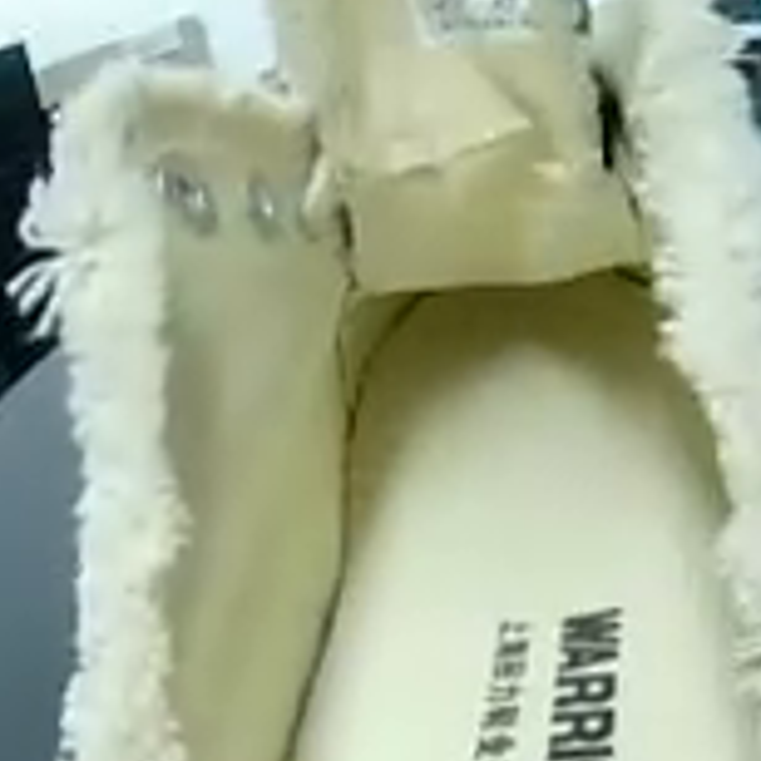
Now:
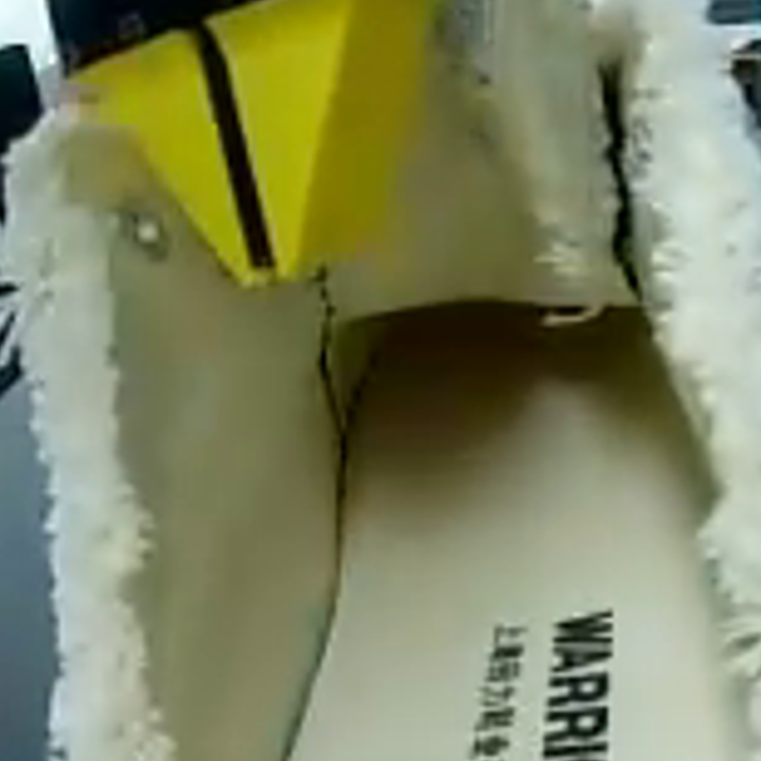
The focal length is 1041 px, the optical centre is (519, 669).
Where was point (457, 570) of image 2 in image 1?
[463, 568]
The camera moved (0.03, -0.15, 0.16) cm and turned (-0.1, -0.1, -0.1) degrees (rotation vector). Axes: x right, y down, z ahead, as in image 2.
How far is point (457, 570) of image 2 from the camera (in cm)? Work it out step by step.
Match in image 1: (463, 568)
Lens distortion: small
Corrected for the turn = (463, 568) rotated by (0.1, 0.1, 0.1) degrees = (465, 566)
Parallax in x = 465 - 457 = 8 px, too small to triangulate
Estimated depth ~ 13.1 cm
